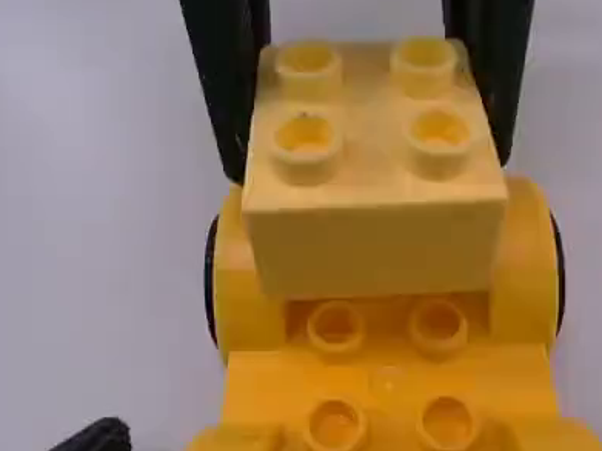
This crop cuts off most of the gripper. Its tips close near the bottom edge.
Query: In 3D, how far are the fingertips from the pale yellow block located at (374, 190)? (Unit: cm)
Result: 4.5 centimeters.
